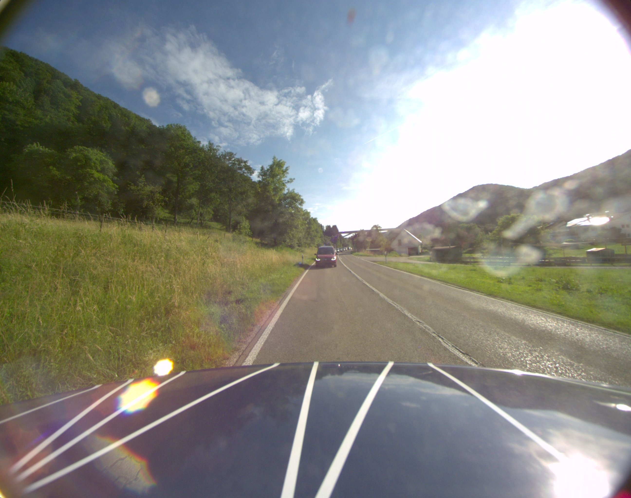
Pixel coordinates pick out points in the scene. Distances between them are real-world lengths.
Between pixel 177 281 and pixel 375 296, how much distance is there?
6.60 metres

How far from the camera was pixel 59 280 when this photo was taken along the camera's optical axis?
16.5 feet

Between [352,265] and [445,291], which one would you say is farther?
[352,265]

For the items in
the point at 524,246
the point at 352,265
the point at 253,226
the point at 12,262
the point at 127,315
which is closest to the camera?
the point at 127,315

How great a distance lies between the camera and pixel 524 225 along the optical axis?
142 ft

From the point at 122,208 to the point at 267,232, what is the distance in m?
22.1

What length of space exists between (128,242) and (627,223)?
392ft

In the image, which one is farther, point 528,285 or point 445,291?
point 528,285

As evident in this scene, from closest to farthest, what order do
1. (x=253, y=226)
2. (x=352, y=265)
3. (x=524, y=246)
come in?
(x=352, y=265) < (x=253, y=226) < (x=524, y=246)

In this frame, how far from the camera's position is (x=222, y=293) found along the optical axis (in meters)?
7.74

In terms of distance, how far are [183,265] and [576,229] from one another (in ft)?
376

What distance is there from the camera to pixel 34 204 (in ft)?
104

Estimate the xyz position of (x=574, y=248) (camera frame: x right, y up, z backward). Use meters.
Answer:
(63.68, 0.76, -54.66)

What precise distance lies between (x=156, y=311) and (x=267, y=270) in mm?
8676

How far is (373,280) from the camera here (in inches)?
429

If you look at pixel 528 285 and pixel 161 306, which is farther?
pixel 528 285

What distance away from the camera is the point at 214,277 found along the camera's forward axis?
7.60 meters

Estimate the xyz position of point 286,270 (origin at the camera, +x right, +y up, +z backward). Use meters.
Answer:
(-2.06, -1.30, -15.05)

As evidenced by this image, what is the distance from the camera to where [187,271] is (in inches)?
306

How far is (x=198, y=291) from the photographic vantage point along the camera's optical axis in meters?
7.15

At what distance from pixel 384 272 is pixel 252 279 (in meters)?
8.05

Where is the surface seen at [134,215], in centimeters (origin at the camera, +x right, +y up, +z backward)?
(-3393, 678, -4117)

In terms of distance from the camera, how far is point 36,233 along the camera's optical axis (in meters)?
5.98
